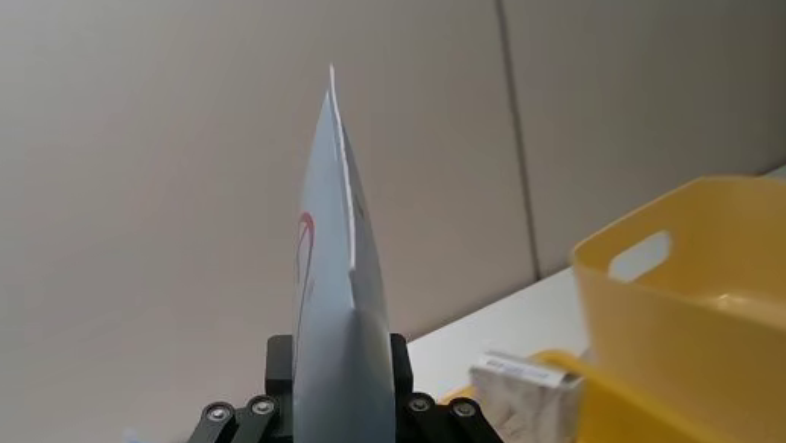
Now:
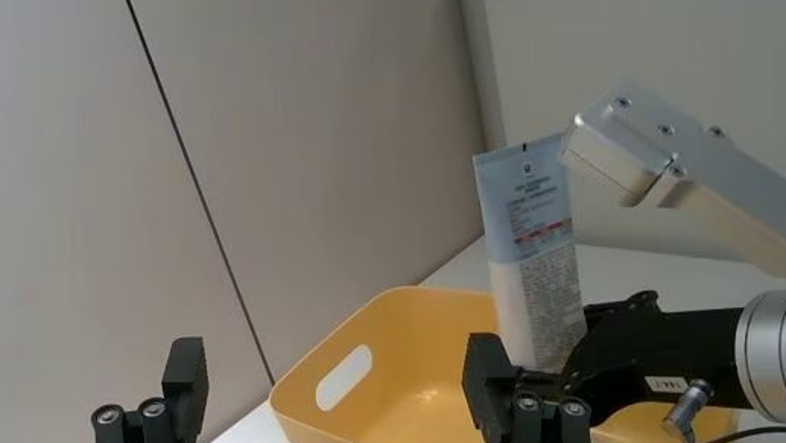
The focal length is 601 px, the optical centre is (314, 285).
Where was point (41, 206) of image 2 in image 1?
[377, 52]
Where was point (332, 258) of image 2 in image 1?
[622, 154]
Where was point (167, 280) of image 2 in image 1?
[465, 147]
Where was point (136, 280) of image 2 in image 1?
[437, 141]
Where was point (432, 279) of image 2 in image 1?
hidden
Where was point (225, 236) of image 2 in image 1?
[526, 111]
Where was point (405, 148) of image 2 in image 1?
[731, 41]
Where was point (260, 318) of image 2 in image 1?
[539, 204]
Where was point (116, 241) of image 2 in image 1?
[429, 99]
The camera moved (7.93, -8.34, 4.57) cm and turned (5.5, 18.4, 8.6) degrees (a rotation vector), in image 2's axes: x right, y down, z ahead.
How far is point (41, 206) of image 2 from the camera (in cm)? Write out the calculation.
In image 1: (377, 52)
Lens distortion: small
Corrected for the turn = (377, 52) rotated by (-5.5, -18.4, -8.6) degrees = (152, 119)
Disparity in x = 152 − 41 = 111 px
Pixels from centre = 152 − 314 = -162 px
Depth = (focal length × move right − pixels from centre × move ahead) ÷ disparity = (601 × 7.93 − (-162) × 4.57) ÷ 111 = (4765.93 − (-740.34)) ÷ 111 = 5506.27 ÷ 111 = 49.6 cm
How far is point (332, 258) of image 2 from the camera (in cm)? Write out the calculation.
In image 1: (622, 154)
Lens distortion: small
Corrected for the turn = (622, 154) rotated by (-5.5, -18.4, -8.6) degrees = (388, 197)
Disparity in y = 197 − 258 = -61 px
Pixels from centre = 197 − 285 = -88 px
Depth = (focal length × move down − pixels from centre × move ahead) ÷ disparity = (601 × (-8.34) − (-88) × 4.57) ÷ (-61) = (-5012.34 − (-402.16)) ÷ (-61) = -4610.18 ÷ (-61) = 75.6 cm
